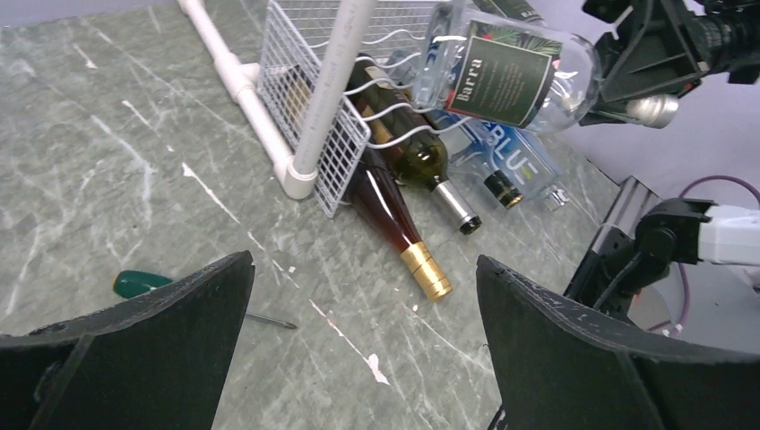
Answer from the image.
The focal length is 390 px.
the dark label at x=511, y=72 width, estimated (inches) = 3.0
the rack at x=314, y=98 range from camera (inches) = 13.6
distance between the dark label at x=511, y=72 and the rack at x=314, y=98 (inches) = 6.7
